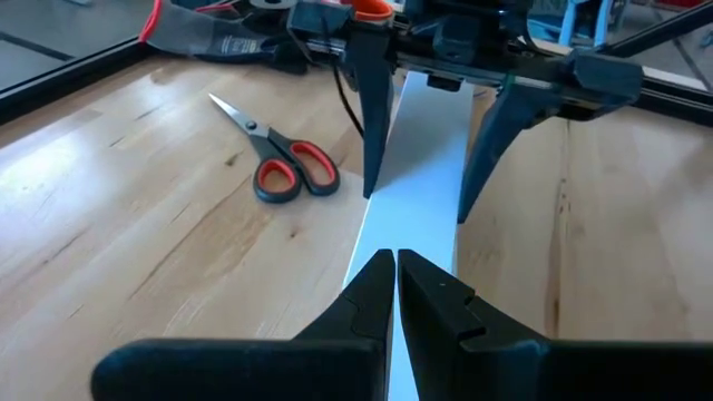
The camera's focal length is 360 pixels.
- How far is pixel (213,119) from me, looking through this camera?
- In this image, the depth of pixel (213,119) is roughly 36.9 centimeters.
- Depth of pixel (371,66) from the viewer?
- Pixel (371,66) is at a depth of 19.6 centimeters.
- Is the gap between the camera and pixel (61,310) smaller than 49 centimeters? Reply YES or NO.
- YES
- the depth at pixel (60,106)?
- The distance between the lens and pixel (60,106) is 35.7 centimeters.
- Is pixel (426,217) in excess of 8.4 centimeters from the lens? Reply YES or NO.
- YES
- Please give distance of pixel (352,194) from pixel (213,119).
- The segment joining pixel (352,194) and pixel (213,119) has a length of 17.3 centimeters.
